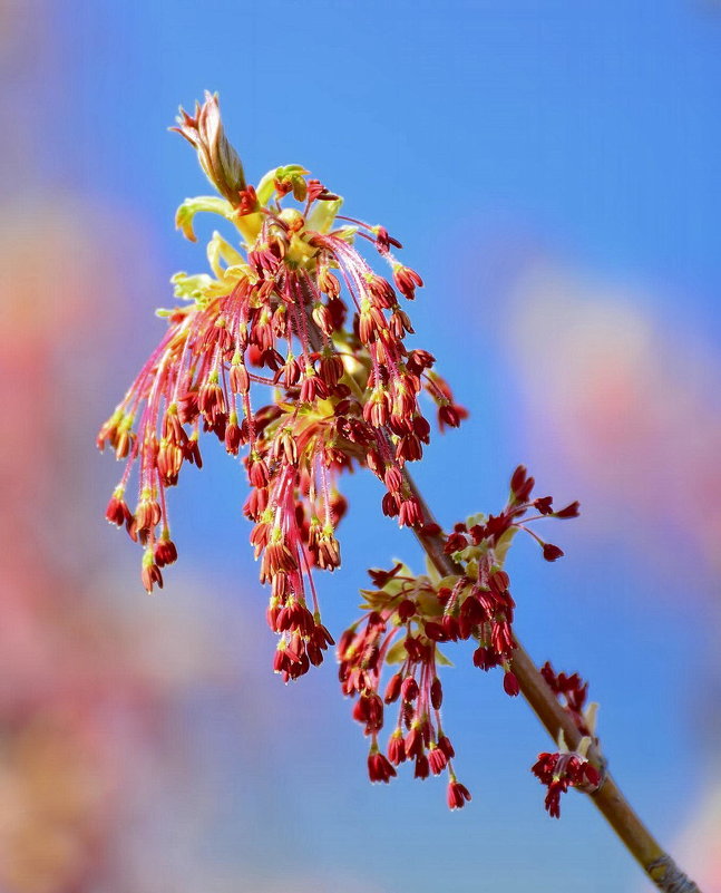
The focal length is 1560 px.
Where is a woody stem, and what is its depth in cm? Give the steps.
Location: (571, 735)
Edge pixels: (403, 474), (678, 892)
Span in the image = √((678 - 403)² + (892 - 474)²) = 500 px
Actual span ≈ 8.3 cm
Depth = focal length · actual span / span in the image = 1560 · 8.3 / 500 = 25.9 cm
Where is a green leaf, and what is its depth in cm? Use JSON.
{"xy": [198, 206], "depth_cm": 25.5}
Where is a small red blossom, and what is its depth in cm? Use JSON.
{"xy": [564, 777], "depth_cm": 25.0}
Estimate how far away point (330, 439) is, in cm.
25.0
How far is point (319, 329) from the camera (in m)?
0.248
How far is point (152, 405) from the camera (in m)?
0.259
